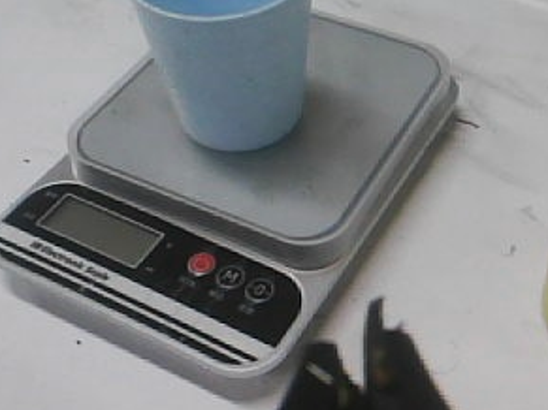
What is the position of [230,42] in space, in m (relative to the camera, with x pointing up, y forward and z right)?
(0.062, 0.350, -0.016)

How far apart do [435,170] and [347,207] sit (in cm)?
8.1

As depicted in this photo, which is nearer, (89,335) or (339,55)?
(89,335)

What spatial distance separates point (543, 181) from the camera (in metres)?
0.441

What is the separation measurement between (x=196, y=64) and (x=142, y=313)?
0.101 m

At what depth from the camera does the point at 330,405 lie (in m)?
0.095

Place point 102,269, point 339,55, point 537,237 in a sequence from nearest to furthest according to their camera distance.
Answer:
point 102,269 < point 537,237 < point 339,55

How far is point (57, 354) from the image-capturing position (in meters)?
0.394

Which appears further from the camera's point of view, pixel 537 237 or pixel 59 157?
pixel 59 157

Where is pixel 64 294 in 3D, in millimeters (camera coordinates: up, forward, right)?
(-36, 391, -85)

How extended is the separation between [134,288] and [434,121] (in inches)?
6.35

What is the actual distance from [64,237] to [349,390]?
321 mm

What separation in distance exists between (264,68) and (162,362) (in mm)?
126

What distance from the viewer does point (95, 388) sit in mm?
381

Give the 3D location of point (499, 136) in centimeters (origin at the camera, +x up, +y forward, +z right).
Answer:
(3.5, 46.4, 11.5)

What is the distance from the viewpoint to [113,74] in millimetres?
519

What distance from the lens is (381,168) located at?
401 mm

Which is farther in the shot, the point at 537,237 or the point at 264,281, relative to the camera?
the point at 537,237

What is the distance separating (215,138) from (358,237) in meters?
0.075

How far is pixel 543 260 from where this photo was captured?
0.408 metres

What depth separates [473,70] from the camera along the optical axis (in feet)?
1.646

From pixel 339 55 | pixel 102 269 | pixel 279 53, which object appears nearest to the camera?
pixel 279 53

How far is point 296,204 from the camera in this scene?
1.287 ft
